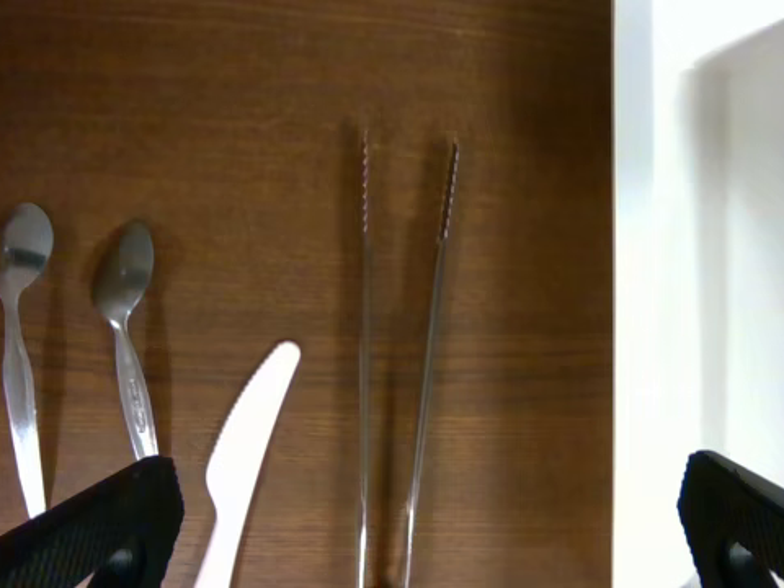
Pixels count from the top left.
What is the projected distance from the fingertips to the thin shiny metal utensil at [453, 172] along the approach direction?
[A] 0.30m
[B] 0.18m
B
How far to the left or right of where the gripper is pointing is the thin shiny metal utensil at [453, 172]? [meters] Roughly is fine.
Right: 0.01m
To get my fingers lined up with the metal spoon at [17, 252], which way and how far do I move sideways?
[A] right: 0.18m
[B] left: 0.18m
B
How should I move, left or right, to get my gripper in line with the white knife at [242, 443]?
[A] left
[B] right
A
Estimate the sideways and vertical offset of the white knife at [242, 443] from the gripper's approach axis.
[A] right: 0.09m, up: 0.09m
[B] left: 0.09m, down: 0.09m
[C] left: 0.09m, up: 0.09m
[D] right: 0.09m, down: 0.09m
B
